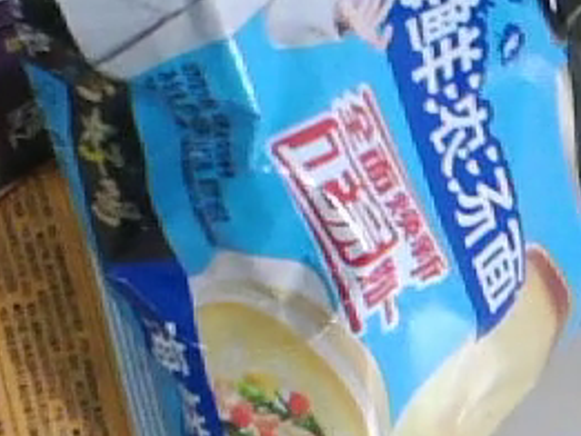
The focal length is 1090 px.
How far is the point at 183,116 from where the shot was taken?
174 mm

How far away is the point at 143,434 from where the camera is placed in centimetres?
22.1

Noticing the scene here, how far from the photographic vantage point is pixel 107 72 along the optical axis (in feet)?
0.57

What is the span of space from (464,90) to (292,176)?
44 mm

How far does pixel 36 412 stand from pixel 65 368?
1.1 centimetres

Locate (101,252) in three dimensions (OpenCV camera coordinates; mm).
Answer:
(-34, 6, 195)

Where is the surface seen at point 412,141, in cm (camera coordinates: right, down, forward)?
(2.1, -1.3, 19.5)

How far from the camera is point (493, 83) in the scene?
0.690 feet

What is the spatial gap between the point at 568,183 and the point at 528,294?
25mm

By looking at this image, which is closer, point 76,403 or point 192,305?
point 192,305

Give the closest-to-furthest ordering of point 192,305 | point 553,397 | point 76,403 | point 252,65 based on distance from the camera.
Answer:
1. point 252,65
2. point 192,305
3. point 76,403
4. point 553,397

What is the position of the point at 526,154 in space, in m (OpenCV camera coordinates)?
(0.045, -0.012, 0.220)

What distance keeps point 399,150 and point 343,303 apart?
2.8cm

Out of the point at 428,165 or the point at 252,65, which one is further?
the point at 428,165

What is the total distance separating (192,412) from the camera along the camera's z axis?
199 mm

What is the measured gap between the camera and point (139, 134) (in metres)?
0.18

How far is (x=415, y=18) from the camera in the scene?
0.634 ft

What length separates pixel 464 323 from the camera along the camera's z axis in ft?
0.69

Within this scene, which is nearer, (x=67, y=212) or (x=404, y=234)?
(x=404, y=234)

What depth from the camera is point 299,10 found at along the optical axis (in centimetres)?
17.6

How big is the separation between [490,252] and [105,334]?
0.255 ft

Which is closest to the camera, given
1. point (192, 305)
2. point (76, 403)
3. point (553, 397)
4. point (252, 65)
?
point (252, 65)
